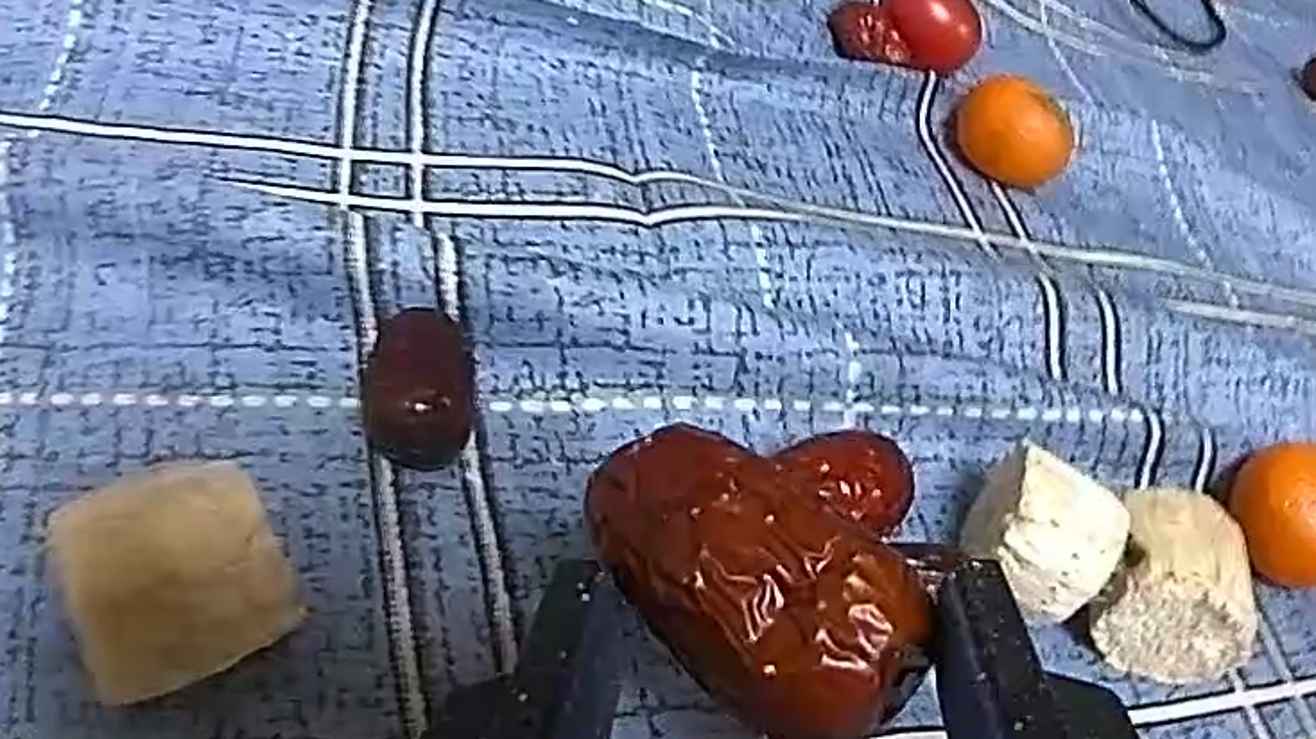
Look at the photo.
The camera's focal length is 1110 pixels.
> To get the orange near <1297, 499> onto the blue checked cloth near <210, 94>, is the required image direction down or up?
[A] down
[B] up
[B] up
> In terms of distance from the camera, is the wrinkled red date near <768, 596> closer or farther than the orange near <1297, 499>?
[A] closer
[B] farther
[A] closer
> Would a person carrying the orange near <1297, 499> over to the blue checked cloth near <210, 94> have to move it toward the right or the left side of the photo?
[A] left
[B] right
[A] left
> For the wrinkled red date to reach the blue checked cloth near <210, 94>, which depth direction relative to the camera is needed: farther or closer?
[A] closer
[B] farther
[B] farther
